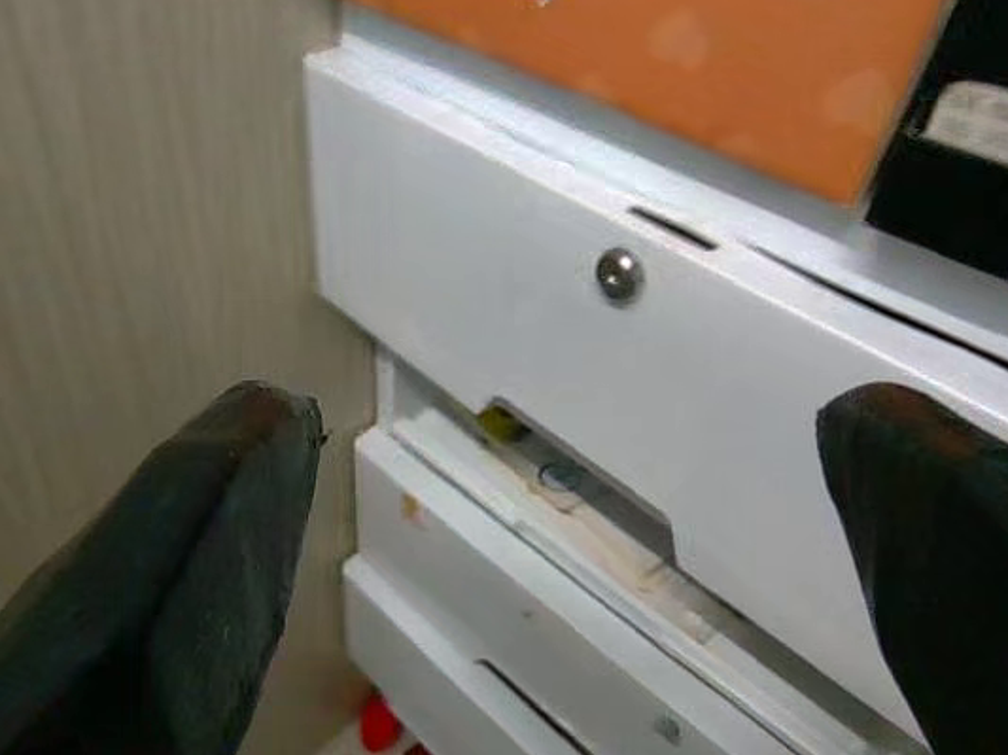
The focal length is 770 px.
Q1. How broad is the small round metal knob, in centimeters?
A1. 1.9 cm

Q2. How far into the scene is the small round metal knob, counting from the camera?
[A] 59.2 cm [B] 27.8 cm
A2. B

